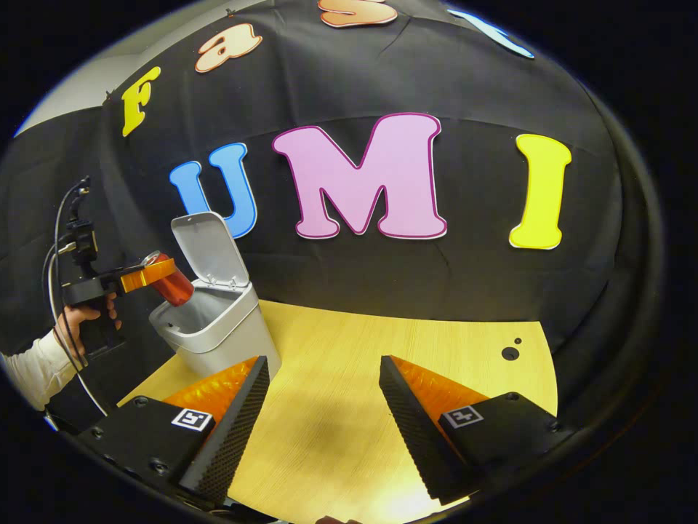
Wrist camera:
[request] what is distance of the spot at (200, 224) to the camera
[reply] 414 mm
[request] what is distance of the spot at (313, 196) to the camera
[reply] 527 mm
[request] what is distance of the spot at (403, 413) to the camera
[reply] 92 mm
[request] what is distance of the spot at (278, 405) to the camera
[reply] 449 mm
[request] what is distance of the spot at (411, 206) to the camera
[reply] 477 mm
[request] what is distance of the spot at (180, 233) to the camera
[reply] 449 mm
